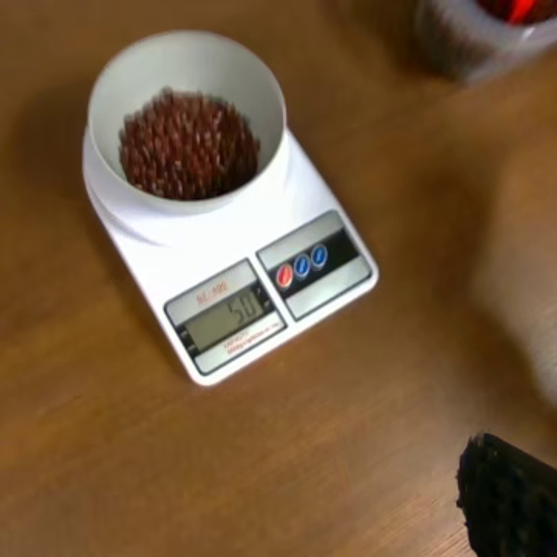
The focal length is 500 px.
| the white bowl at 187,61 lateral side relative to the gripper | left |
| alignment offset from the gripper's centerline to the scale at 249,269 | right: 0.4 inches, down: 2.9 inches |
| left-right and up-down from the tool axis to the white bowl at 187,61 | left: 1.2 inches, up: 2.2 inches |
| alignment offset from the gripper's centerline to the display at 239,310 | right: 0.1 inches, down: 3.8 inches |
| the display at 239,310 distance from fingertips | 9.8 inches |
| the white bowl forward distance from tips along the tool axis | 11.5 inches |
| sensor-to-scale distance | 13.7 inches |
